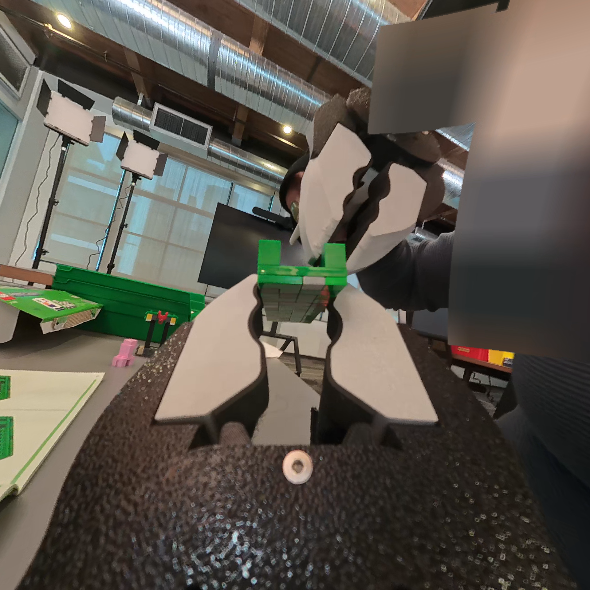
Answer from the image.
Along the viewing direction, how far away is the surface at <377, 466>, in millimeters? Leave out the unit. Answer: 50
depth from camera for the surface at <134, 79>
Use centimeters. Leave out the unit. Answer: 302.5
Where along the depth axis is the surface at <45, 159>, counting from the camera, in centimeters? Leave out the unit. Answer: 332.3
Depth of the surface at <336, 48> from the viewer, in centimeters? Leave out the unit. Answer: 188.8
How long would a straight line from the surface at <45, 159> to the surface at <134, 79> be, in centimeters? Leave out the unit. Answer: 163.5
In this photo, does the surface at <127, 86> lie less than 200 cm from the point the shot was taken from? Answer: No.
